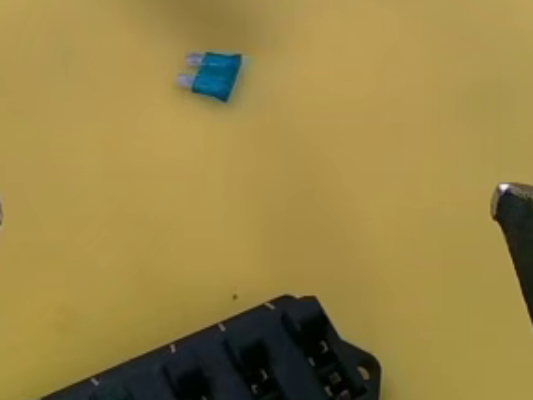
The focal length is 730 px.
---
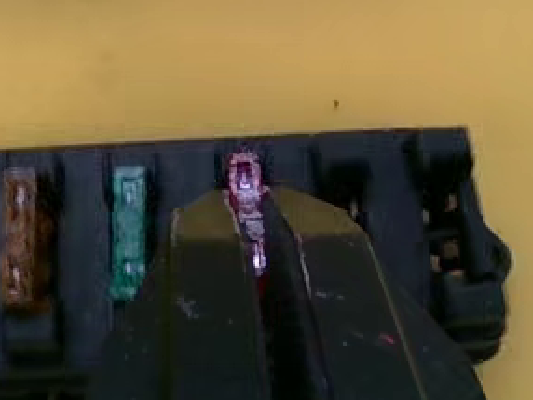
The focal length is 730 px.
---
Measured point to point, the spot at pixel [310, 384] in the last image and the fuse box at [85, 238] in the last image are 60 mm apart.
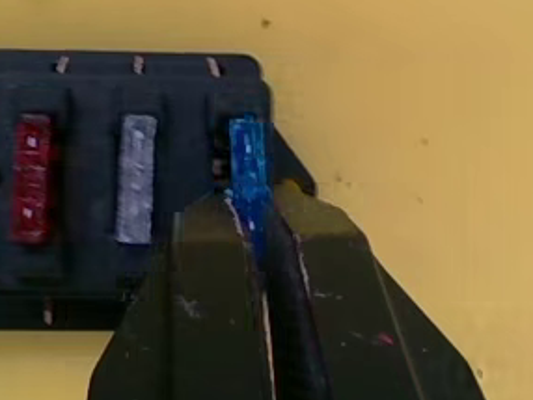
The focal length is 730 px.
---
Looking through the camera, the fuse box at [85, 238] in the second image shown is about 114 mm away.
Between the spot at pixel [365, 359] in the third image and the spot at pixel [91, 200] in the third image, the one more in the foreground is the spot at pixel [365, 359] in the third image.
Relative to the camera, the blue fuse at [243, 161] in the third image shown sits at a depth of 113 mm.
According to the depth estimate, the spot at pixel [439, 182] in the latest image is 148 mm from the camera.
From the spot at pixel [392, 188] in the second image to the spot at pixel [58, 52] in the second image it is 71 mm.
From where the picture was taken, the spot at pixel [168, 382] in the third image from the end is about 168 mm away.
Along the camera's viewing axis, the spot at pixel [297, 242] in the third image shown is 82 mm out.
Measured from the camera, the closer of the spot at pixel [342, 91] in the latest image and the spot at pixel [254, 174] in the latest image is the spot at pixel [254, 174] in the latest image.
